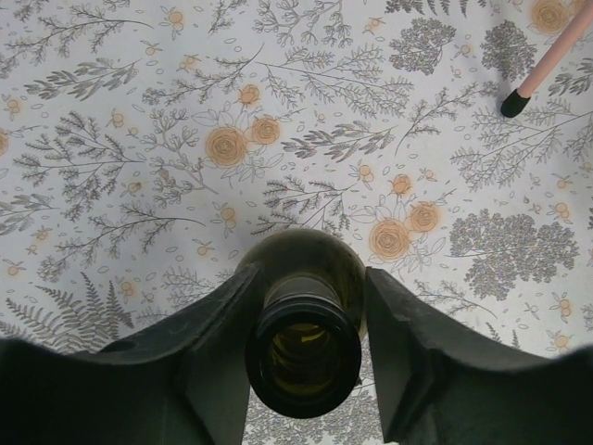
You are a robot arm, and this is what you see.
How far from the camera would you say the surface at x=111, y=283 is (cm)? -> roughly 38.4 centimetres
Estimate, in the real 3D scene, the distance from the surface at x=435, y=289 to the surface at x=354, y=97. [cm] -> roughly 20.5 centimetres
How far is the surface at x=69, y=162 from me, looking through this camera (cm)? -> roughly 39.3 centimetres
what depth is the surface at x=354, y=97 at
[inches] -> roughly 15.5 inches
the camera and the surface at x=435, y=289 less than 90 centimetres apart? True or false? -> true
